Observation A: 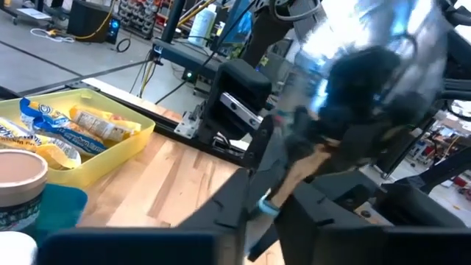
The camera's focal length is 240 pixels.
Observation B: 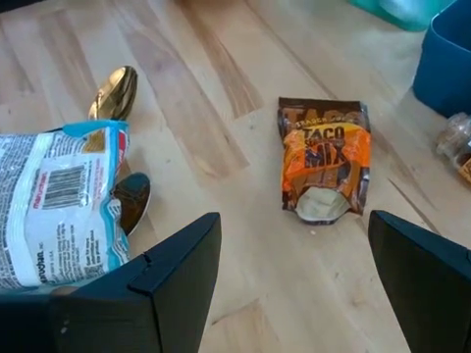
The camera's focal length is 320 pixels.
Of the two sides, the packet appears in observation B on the right.
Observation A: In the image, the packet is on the left.
